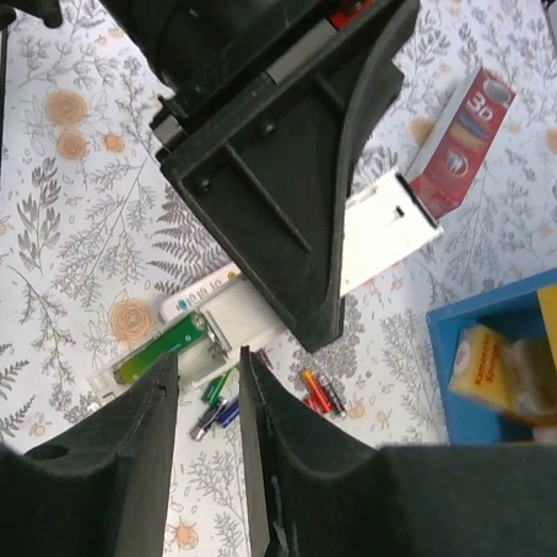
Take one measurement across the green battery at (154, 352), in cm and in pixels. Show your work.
Physical size ≈ 4.5 cm
Edges: (115, 377), (205, 320)
Size in the image = √((205 − 115)² + (377 − 320)²) = 107 px
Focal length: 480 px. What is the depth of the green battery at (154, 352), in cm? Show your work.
Distance = focal length × physical size / size in the image = 480 × 4.5 / 107 = 20.2 cm
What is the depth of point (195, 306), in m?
0.194
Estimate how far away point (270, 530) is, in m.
0.078
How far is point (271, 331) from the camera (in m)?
0.185
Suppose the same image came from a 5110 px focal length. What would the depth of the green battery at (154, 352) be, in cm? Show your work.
Distance = focal length × physical size / size in the image = 5110 × 4.5 / 107 = 214.9 cm
